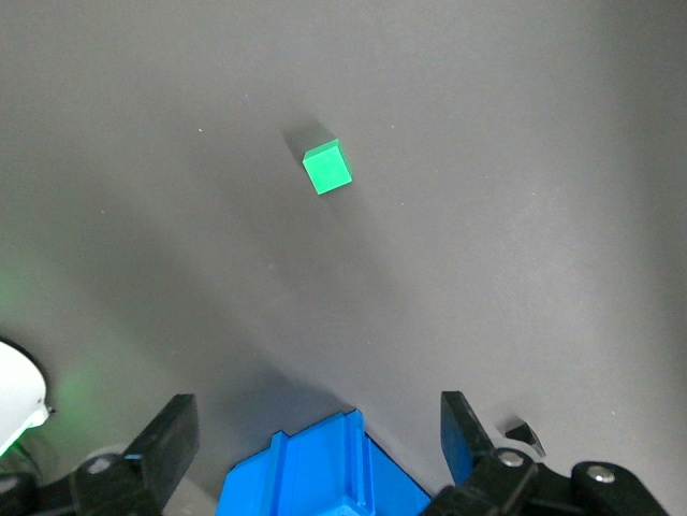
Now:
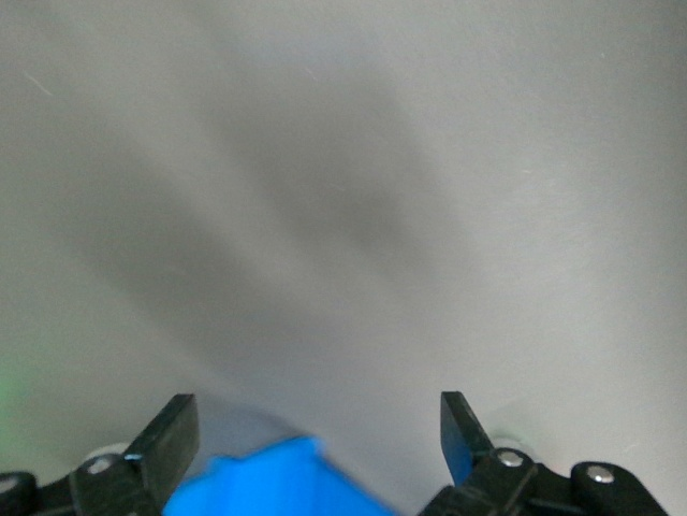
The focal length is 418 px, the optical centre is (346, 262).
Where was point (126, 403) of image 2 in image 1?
[208, 383]
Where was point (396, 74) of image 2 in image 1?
[450, 130]
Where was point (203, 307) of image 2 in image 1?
[289, 298]
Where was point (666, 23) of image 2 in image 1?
[619, 104]
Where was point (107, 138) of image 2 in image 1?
[243, 168]
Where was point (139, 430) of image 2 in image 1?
[214, 408]
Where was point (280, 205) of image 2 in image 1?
[360, 218]
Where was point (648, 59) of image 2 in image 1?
[610, 125]
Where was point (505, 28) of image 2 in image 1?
[521, 103]
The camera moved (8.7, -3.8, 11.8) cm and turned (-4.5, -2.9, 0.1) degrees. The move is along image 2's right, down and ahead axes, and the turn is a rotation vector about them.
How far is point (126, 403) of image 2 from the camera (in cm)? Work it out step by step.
Same point in image 1: (208, 383)
Lens distortion: small
Without the rotation = (208, 383) rotated by (4.5, 2.9, -0.1) degrees = (234, 347)
Shift in x = 234 - 126 = 108 px
Pixels from centre = 234 - 346 = -112 px
Depth = (focal length · move right - pixels from centre · move ahead) / shift = (418 · 8.7 - (-112) · 11.8) / 108 = (3636.6 - (-1321.6)) / 108 = 4958.2 / 108 = 45.9 cm
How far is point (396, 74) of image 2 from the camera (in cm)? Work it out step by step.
Same point in image 1: (450, 130)
Lens distortion: small
Without the rotation = (450, 130) rotated by (4.5, 2.9, -0.1) degrees = (476, 90)
Shift in x = 476 - 396 = 80 px
Pixels from centre = 476 - 346 = 130 px
Depth = (focal length · move right - pixels from centre · move ahead) / shift = (418 · 8.7 - 130 · 11.8) / 80 = (3636.6 - 1534) / 80 = 2102.6 / 80 = 26.3 cm
